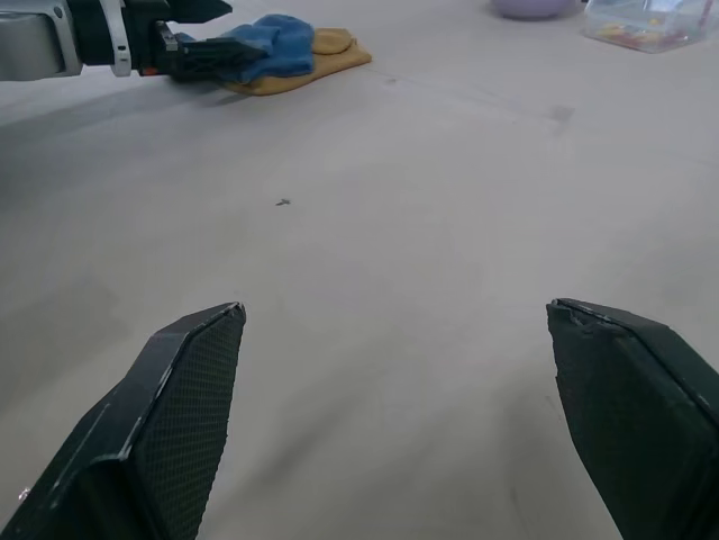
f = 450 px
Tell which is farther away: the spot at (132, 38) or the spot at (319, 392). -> In this photo, of the spot at (132, 38) and the spot at (319, 392), the more distant one is the spot at (132, 38).
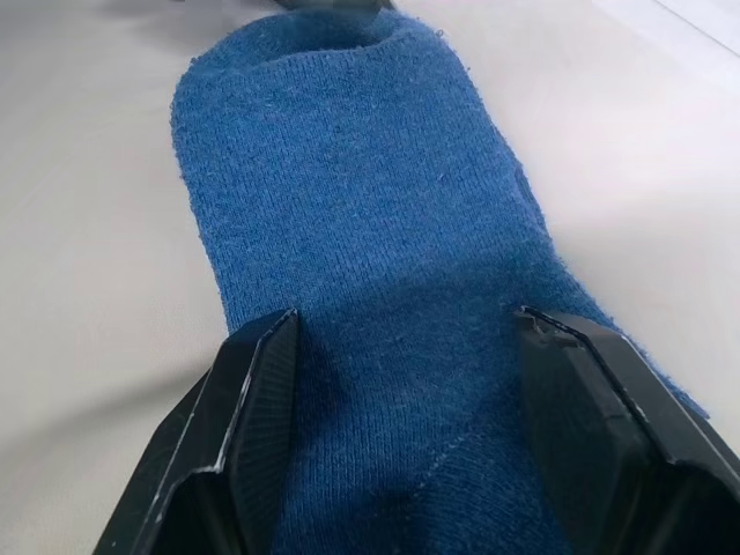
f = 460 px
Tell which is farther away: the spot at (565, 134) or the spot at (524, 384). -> In this photo, of the spot at (565, 134) and the spot at (524, 384), the more distant one is the spot at (565, 134).
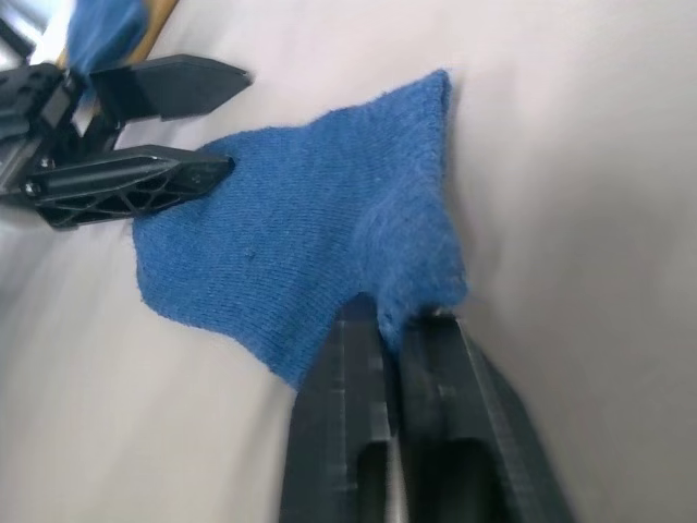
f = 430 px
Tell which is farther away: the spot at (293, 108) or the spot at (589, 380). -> In this photo, of the spot at (293, 108) and the spot at (589, 380), the more distant one is the spot at (293, 108).
